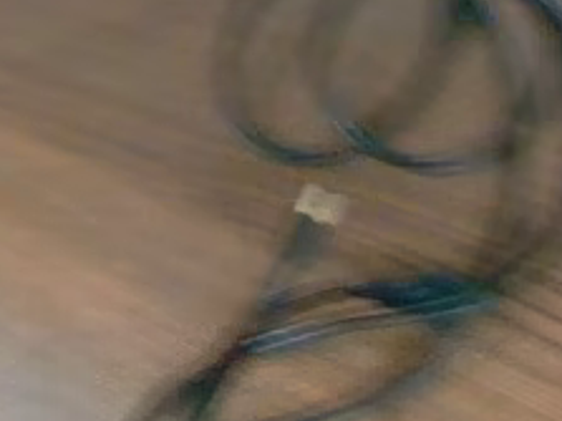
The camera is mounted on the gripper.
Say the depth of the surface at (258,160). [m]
~0.415 m
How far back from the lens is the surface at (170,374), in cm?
~36.5 cm
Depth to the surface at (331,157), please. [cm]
~40.6 cm
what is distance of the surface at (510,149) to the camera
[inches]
~15.2 in
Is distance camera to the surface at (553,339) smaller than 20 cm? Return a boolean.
false
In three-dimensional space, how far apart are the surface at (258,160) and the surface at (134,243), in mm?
~75 mm
